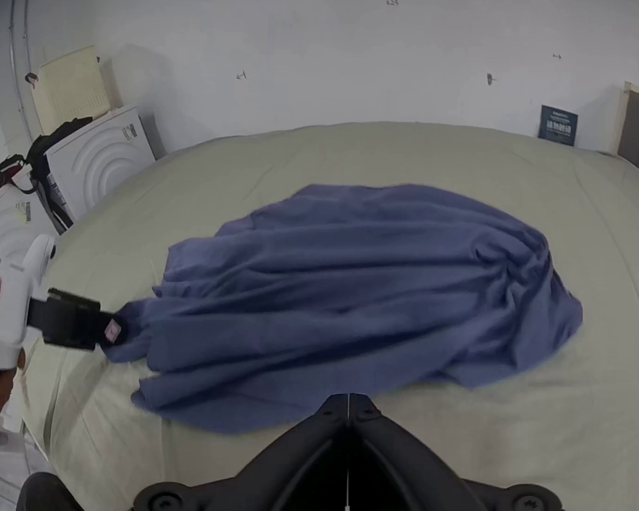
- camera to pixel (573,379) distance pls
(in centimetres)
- 13.5 cm
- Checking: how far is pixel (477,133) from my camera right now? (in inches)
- 25.7 in
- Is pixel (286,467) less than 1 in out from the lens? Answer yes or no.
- no
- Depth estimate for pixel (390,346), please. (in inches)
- 7.7 in
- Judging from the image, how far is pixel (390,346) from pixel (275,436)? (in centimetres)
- 11.4 cm
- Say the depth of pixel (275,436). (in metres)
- 0.164 m
